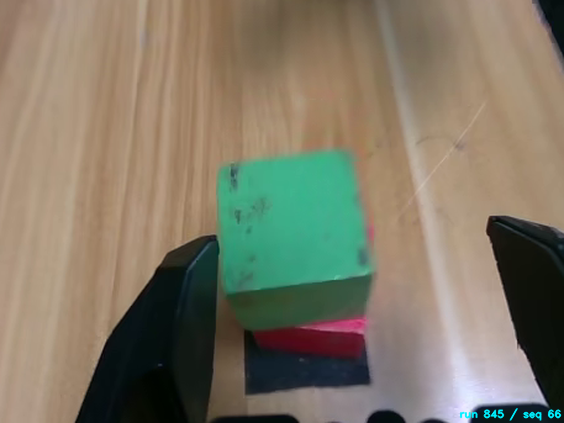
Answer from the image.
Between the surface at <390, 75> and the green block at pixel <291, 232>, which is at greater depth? the surface at <390, 75>
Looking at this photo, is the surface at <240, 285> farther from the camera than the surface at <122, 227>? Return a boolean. false
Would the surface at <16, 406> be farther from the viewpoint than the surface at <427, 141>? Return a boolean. false
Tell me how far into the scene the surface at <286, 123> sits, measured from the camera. 253mm
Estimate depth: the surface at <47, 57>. 285mm
